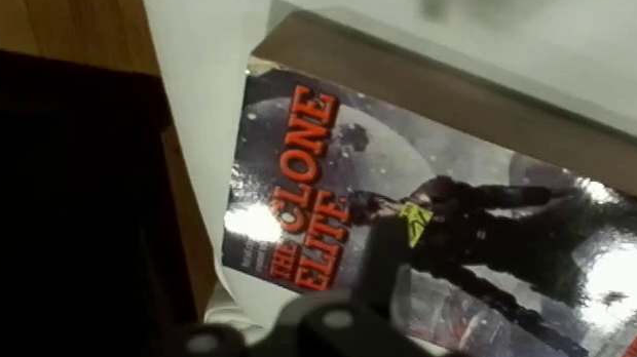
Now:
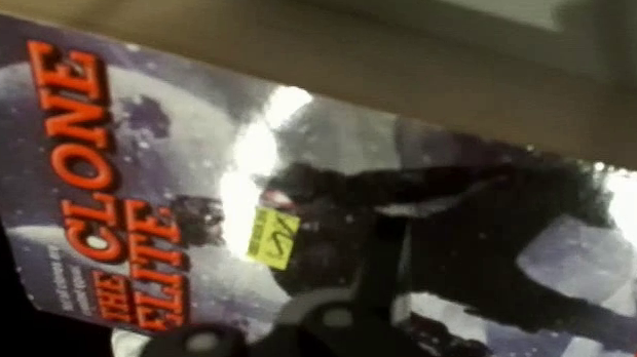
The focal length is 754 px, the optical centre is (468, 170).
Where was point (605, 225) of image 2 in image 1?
[632, 234]
